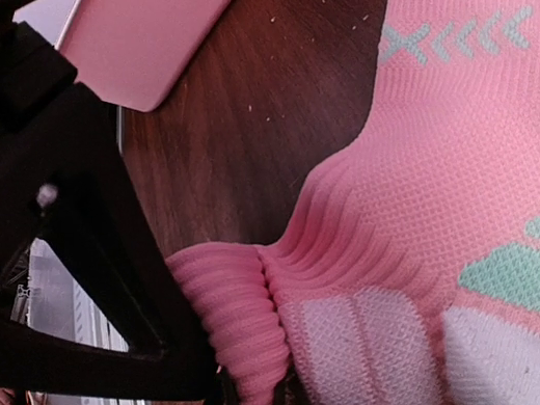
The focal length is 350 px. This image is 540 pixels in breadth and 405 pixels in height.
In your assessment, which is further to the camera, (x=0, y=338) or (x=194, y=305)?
(x=194, y=305)

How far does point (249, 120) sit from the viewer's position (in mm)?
143

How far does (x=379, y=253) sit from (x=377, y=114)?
41 mm

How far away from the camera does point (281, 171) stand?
0.404 ft

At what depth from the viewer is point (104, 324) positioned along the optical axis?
0.723 feet

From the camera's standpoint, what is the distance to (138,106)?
21.8 cm

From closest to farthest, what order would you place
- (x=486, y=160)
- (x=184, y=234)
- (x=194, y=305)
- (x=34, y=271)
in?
(x=486, y=160), (x=194, y=305), (x=184, y=234), (x=34, y=271)

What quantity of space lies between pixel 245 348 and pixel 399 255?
0.04 meters

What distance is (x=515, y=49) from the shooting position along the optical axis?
6.4 cm

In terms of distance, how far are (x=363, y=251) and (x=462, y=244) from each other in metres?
0.02

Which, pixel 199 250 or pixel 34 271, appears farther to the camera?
pixel 34 271

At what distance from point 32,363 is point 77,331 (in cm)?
26.6

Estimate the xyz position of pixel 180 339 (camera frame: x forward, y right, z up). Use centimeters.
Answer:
(7.7, -2.1, -3.2)

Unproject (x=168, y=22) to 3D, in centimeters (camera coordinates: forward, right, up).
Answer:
(18.3, -5.9, 10.6)

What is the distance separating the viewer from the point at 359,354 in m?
0.07

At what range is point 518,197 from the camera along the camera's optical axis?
0.190ft

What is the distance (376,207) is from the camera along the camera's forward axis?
7.7 cm

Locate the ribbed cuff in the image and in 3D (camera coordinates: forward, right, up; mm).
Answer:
(226, 303), at (84, -10, -25)
